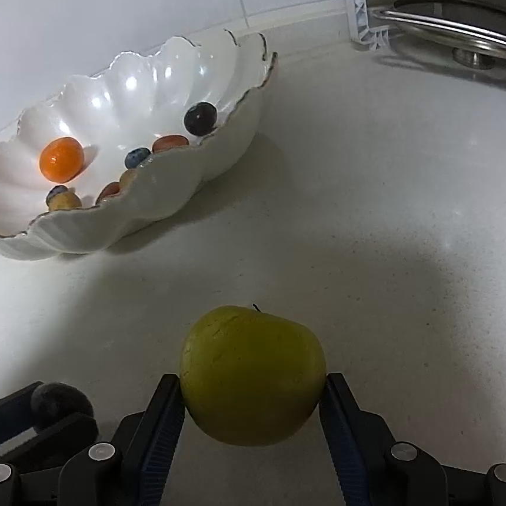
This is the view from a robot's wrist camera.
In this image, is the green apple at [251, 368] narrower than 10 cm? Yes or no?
yes

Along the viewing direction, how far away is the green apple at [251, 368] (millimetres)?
Depth: 101 mm.

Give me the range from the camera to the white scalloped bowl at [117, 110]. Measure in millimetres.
Its depth is about 338 mm.

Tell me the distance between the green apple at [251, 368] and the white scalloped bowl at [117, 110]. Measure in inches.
I get 13.7 in.

